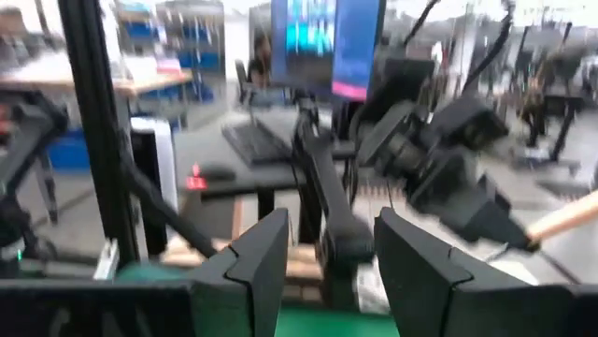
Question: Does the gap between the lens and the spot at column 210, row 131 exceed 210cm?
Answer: no

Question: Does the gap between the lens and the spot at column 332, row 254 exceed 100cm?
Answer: no

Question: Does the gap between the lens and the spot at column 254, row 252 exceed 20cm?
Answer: no

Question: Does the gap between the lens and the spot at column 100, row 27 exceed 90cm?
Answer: no

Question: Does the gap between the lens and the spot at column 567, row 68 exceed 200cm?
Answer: yes

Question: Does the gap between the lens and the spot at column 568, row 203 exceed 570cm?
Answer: no

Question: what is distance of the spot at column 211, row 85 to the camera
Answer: Roughly 453.6cm from the viewpoint.

